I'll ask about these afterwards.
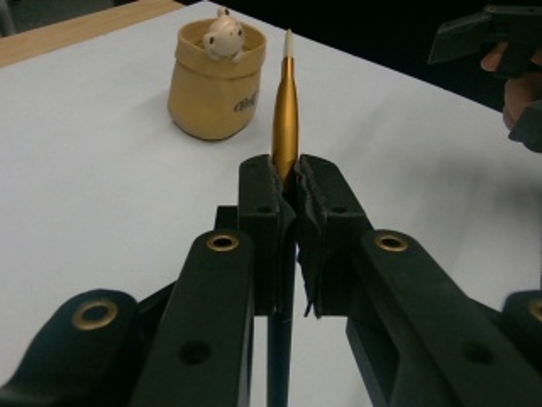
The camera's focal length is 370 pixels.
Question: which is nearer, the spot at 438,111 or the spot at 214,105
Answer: The spot at 214,105

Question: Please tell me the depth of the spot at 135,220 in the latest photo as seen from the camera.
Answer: 0.252 meters

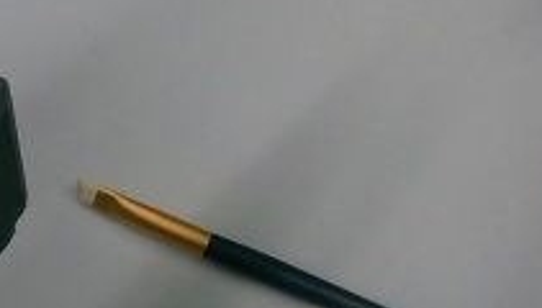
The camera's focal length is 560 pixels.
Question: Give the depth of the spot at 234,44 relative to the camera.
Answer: 0.194 meters

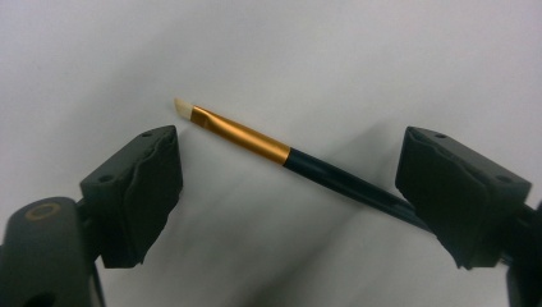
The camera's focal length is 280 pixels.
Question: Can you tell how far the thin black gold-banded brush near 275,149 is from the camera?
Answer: 0.098 meters

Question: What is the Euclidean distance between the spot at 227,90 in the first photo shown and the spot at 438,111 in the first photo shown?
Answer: 0.271 meters

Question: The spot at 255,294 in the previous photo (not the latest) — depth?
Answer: 0.169 meters

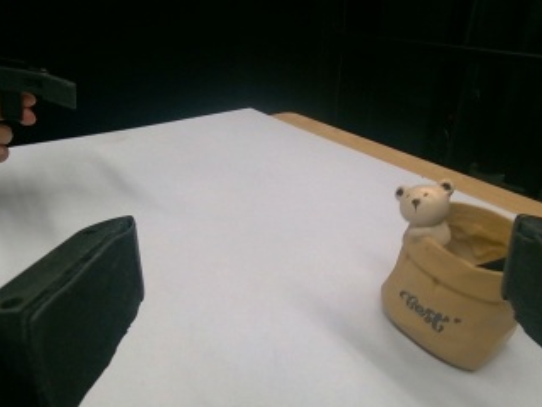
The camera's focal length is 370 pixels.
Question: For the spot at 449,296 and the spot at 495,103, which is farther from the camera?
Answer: The spot at 495,103

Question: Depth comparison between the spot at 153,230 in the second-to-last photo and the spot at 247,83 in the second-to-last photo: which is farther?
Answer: The spot at 247,83 in the second-to-last photo

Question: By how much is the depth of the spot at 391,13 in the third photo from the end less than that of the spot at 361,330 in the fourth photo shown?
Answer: 0.034 meters

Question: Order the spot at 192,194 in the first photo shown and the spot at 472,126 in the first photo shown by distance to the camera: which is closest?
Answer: The spot at 192,194 in the first photo shown

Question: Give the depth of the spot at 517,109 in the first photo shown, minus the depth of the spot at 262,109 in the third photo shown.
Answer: 0.175 meters

